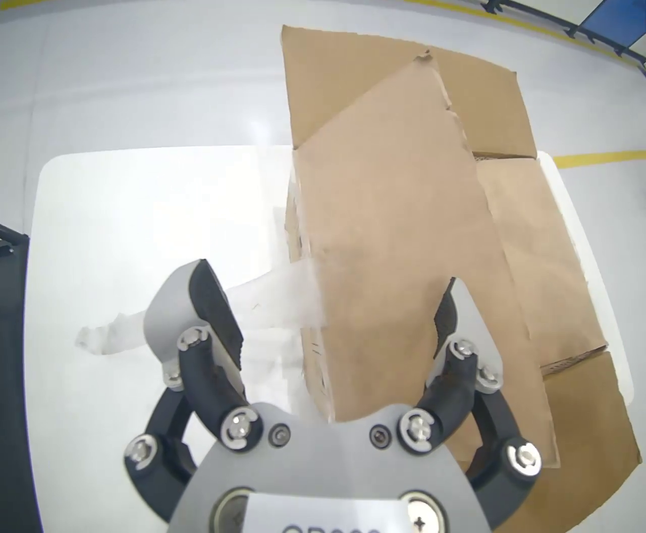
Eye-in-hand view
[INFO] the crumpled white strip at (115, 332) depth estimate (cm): 27.9
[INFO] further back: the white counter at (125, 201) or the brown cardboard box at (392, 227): white counter
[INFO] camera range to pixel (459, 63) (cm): 26.2
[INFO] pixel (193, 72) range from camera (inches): 43.7
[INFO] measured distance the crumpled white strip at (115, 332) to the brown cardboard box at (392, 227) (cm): 34.1
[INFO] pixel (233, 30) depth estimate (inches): 48.5
